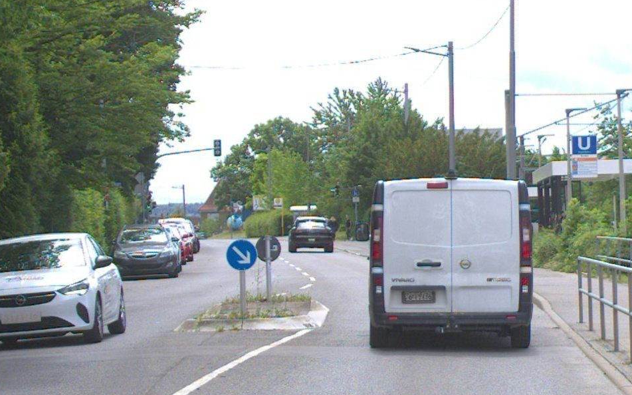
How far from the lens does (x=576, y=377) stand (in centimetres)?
2135

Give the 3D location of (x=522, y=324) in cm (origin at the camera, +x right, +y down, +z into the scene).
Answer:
(223, 136, 2447)

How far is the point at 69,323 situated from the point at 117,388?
361 inches

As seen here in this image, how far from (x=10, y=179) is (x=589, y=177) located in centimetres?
2032

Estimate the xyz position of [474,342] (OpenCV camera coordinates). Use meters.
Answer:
(1.86, 1.70, 26.72)

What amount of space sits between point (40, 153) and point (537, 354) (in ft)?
120

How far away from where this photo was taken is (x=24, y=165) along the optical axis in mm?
52988

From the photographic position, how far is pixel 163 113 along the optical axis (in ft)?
229

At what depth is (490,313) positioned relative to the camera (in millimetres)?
24607

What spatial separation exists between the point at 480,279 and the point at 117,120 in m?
47.8

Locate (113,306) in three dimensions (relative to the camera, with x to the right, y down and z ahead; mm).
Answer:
(-2575, 1390, 29204)

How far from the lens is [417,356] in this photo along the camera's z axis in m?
24.2

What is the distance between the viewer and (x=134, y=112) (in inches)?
2714

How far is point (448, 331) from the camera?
24614mm

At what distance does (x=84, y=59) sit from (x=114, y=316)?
41717mm

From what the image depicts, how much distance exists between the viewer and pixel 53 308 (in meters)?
28.8

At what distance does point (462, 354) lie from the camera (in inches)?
974

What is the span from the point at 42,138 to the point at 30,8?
1146 inches
